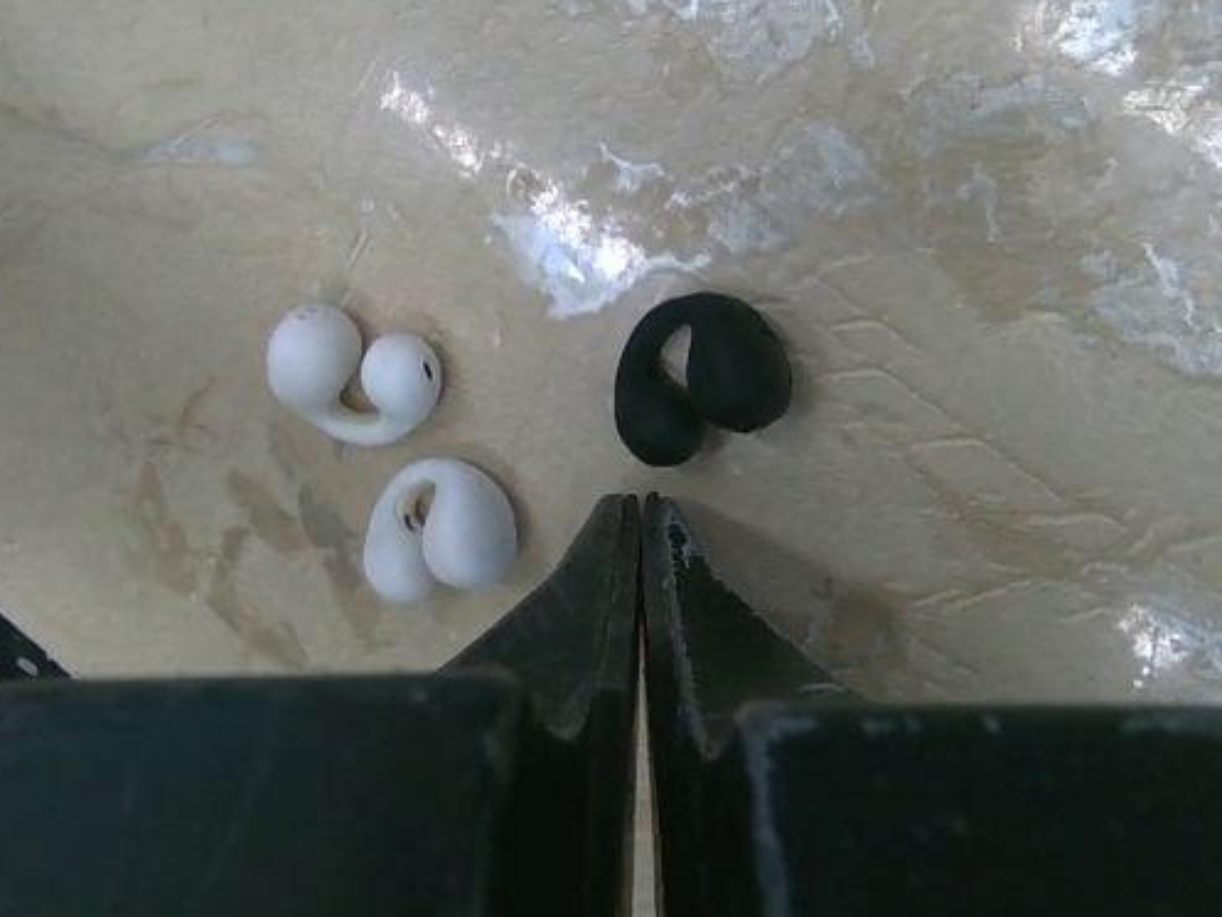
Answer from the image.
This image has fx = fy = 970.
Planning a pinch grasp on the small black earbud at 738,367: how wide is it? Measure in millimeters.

27 millimeters

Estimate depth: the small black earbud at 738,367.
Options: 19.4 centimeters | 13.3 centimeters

13.3 centimeters

